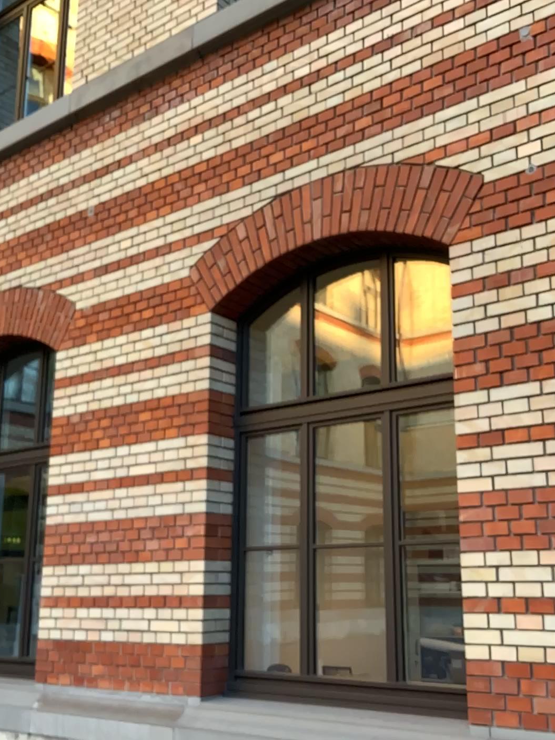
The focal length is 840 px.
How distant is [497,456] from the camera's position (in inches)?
156

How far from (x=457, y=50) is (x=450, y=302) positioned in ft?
4.77

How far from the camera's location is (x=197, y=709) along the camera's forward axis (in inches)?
185

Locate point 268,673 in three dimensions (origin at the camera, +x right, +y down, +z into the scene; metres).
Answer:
(-0.05, 1.74, 4.77)

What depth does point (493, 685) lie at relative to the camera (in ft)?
12.3

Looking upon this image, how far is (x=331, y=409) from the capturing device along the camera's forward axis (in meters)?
4.88

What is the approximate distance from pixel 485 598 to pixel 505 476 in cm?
58

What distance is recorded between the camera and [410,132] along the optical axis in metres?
4.72

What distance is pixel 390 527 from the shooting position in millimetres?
4566

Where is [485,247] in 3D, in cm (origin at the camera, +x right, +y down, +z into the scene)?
(105, -62, 423)

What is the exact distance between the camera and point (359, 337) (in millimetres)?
4951

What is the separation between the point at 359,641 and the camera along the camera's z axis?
4.58 meters

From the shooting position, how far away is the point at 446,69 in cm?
467

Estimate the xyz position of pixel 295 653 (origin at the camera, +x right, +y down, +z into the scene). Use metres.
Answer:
(0.11, 1.62, 4.73)
